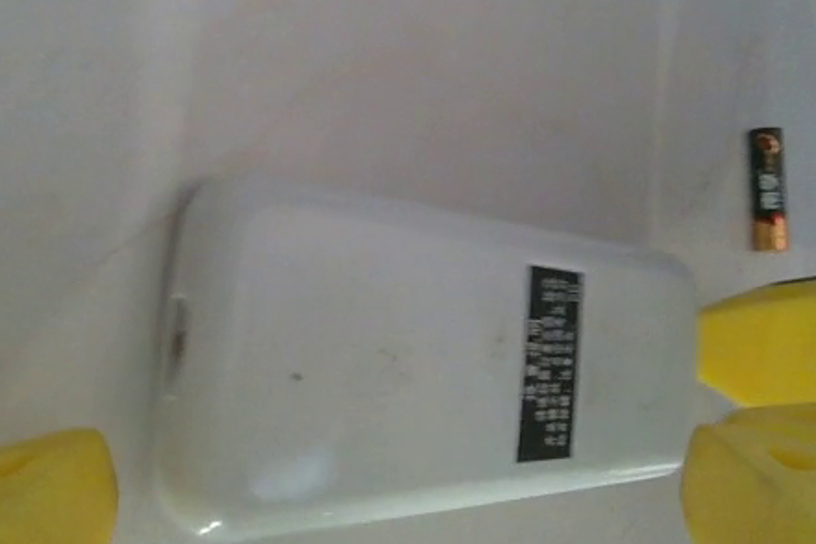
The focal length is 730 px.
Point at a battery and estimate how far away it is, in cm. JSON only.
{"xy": [765, 143], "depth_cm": 25.2}
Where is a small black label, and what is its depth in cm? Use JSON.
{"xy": [556, 287], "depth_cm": 14.7}
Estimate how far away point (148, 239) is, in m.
0.111
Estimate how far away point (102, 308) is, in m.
0.106
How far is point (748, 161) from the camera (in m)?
0.253
